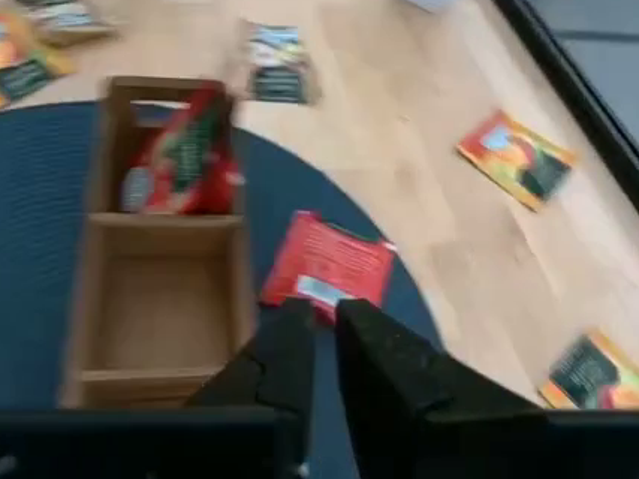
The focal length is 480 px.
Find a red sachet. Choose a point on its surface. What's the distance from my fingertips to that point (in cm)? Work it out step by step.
Where the fingertips would meet: pixel (323, 306), depth ≈ 10.9 cm
Red sachet: pixel (331, 267), depth ≈ 29.5 cm
Ahead = object depth - fingertip depth = 29.5 - 10.9 = 18.6 cm
Right of the fingertips ≈ 2.3 cm
Down from the fingertips ≈ 0.8 cm
Straight-line distance = sqrt(ahead^2 + right^2 + down^2) = sqrt(18.6^2 + 2.3^2 + 0.8^2) = 18.8 cm
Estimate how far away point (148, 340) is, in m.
0.24
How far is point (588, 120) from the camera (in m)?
0.41
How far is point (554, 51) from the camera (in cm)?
44.0
